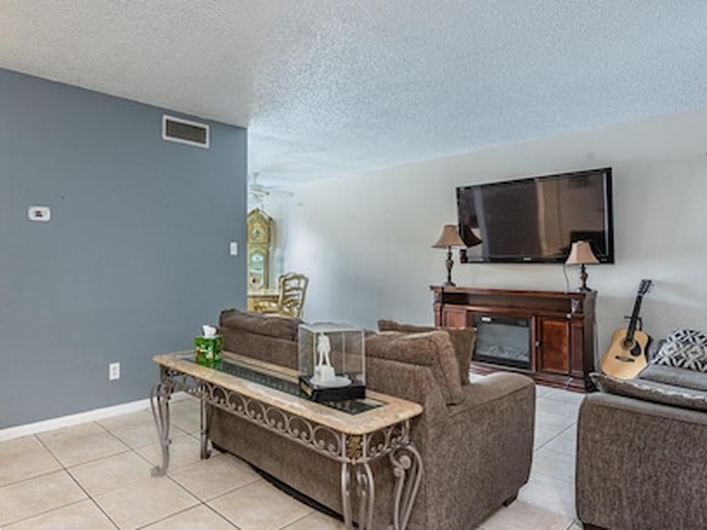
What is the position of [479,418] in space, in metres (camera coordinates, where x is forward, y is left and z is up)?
(2.01, -0.49, -0.63)

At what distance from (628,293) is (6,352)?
502cm

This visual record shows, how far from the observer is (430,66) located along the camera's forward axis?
10.2ft

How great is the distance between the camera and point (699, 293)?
4.27m

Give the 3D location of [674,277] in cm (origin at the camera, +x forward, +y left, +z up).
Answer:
(438, -262, -12)

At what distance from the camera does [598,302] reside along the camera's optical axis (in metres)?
4.76

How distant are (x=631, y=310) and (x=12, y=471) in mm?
4907

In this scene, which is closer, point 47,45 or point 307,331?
point 307,331

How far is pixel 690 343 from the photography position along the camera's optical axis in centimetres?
360

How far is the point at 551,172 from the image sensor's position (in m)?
4.98

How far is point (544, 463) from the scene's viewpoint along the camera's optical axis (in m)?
2.92

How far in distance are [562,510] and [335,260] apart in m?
4.78

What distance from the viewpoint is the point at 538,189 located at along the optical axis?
485 centimetres

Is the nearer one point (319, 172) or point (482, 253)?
point (482, 253)

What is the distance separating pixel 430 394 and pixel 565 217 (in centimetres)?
349

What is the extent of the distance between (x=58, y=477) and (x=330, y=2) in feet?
9.26

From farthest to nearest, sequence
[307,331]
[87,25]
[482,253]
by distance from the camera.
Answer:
[482,253] > [87,25] > [307,331]

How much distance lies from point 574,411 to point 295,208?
15.7ft

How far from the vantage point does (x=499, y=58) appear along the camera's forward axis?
3039 millimetres

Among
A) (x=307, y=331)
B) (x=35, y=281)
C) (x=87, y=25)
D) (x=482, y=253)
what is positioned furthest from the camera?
(x=482, y=253)

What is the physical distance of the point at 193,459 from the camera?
2.64 metres

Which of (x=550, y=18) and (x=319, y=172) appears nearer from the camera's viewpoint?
(x=550, y=18)

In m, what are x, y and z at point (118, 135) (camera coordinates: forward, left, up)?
(3.34, 1.78, 0.97)
